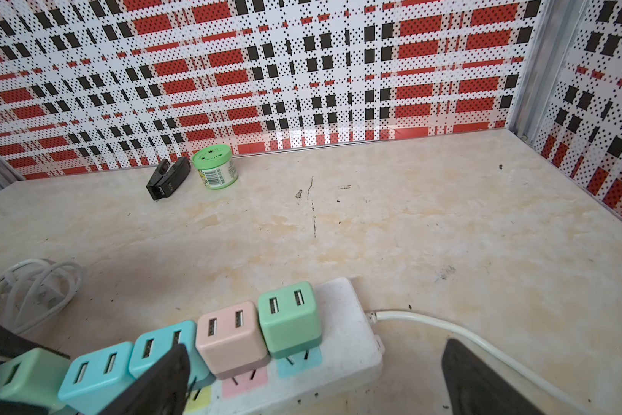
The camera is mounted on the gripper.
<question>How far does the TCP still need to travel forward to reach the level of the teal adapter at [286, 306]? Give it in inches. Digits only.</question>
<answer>2.7</answer>
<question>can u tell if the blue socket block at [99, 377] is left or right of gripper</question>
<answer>left</answer>
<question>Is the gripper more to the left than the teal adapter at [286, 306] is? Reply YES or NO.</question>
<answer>NO</answer>
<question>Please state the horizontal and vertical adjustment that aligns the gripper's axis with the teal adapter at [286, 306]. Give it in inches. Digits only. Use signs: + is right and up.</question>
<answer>[-0.6, -1.8]</answer>
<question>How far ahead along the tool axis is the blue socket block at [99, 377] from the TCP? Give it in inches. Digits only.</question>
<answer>1.5</answer>
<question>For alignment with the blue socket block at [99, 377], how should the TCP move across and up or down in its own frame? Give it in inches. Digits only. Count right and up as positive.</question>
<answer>[-5.2, -2.8]</answer>
